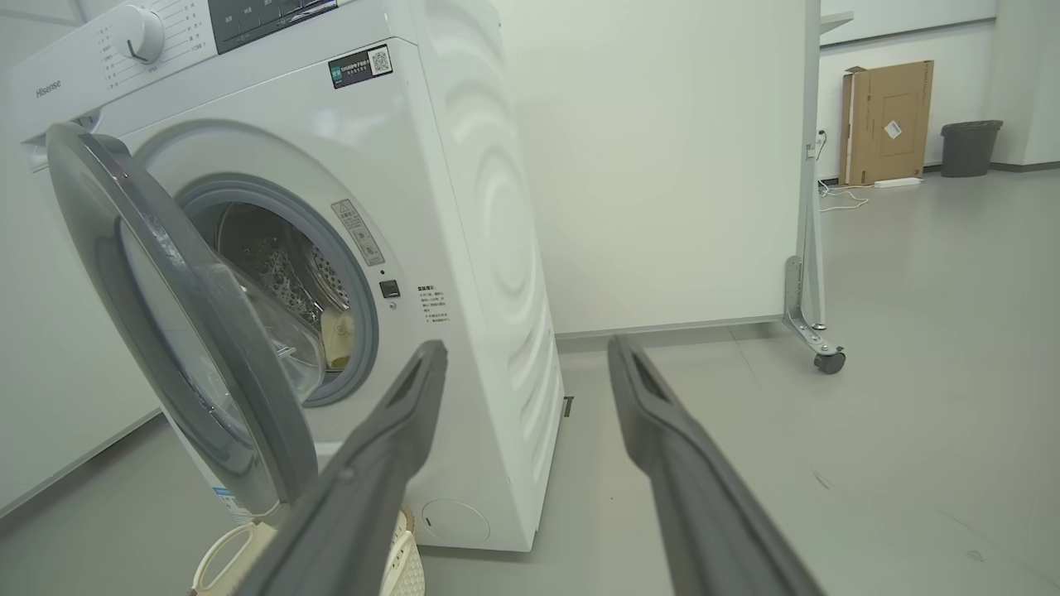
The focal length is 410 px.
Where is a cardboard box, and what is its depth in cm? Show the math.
Location: (884, 92)
Edge pixels: (842, 121), (928, 124)
Apparent span = √((928 - 842)² + (124 - 121)²) = 86 px
Actual span ≈ 53.6 cm
Depth = focal length × actual span / apparent span = 410 × 53.6 / 86 = 255.5 cm
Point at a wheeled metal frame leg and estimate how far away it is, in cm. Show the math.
Location: (830, 358)
Edge pixels: (785, 273), (830, 373)
Apparent span = √((830 - 785)² + (373 - 273)²) = 110 px
Actual span ≈ 26.4 cm
Depth = focal length × actual span / apparent span = 410 × 26.4 / 110 = 98.4 cm
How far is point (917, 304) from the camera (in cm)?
111.0
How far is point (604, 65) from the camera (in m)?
0.92
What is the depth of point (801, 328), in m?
1.00
